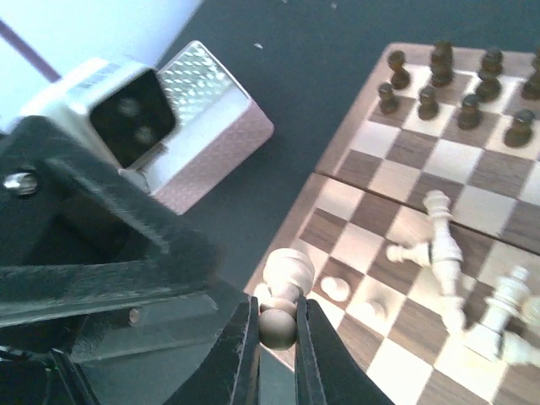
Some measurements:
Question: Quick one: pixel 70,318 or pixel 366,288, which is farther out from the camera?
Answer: pixel 366,288

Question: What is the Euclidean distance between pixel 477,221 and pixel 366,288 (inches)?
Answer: 3.3 in

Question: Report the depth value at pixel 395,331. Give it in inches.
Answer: 8.4 in

